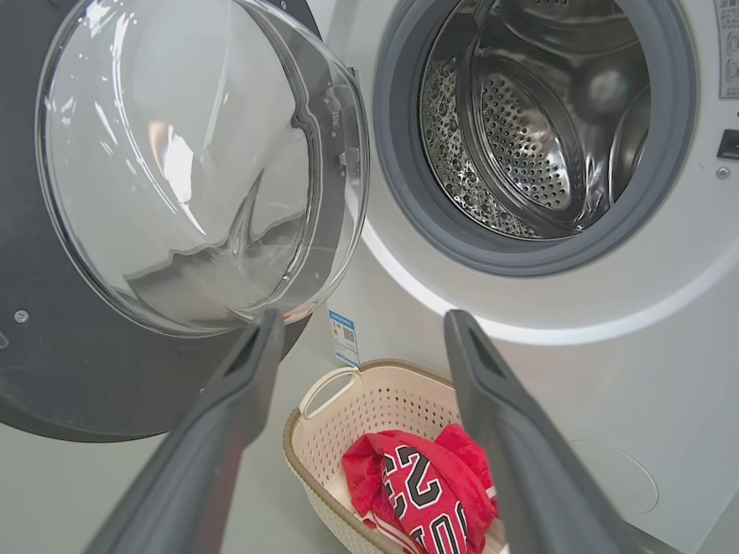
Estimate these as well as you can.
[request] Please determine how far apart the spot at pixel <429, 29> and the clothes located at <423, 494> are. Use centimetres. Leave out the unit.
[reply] 49.6
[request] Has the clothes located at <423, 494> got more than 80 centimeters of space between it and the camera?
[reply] nope
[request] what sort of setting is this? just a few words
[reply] a laundry spot by a washing machine
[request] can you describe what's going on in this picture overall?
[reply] a front-loading washing machine has its round glass door swung open, and the metal drum looks empty. below it there's a cream laundry basket with a red jersey inside. two grey gripper fingers reach in from the bottom of the view.
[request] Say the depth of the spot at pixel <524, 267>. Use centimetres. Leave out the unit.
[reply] 44.9
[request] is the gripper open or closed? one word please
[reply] open
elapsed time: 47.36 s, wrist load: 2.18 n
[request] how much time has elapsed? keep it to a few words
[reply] 47.36 s
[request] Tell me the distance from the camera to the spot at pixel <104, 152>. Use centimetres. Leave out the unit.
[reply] 21.9
